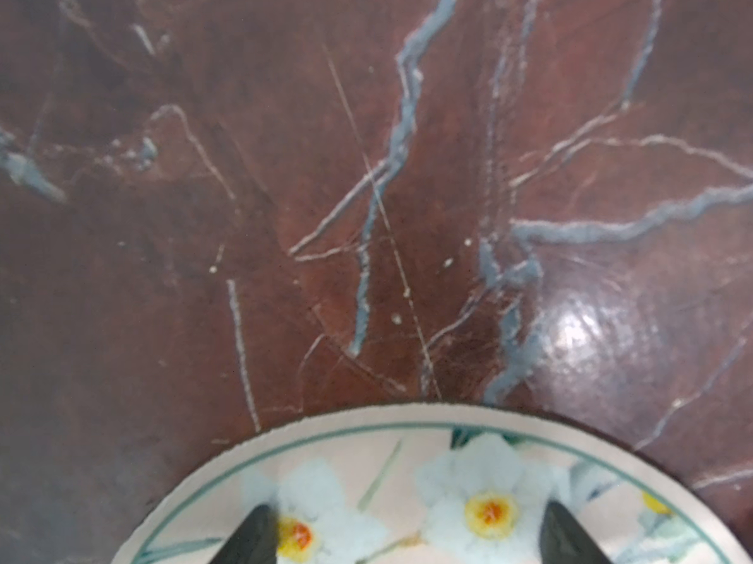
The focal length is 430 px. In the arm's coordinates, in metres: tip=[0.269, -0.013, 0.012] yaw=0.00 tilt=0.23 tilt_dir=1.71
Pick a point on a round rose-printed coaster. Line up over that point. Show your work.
Round rose-printed coaster: at (408, 493)
Going straight down, the gripper lands at: (406, 520)
Offset right in the image ≈ 0.000 m
Offset up in the image ≈ 0.007 m
Image right, in the arm's axes = (cos(yaw), sin(yaw)) = (cos(0.00), sin(0.00)) = (1.000, 0.000)
Image up, in the arm's axes = (-sin(yaw), cos(yaw)) = (0.000, 1.000)
Move = offset right × image right + offset up × image up = 0.000 × (1.000, 0.000) + 0.007 × (0.000, 1.000) = (0.000, 0.007) m
Goal = tip + move = (0.269, -0.013) + (0.000, 0.007) = (0.269, -0.006) m
Length of the move = √(0.000² + 0.007²) = 0.007 m
Already lined up (within 0.02 m)? 0.007 < 0.02, so yes
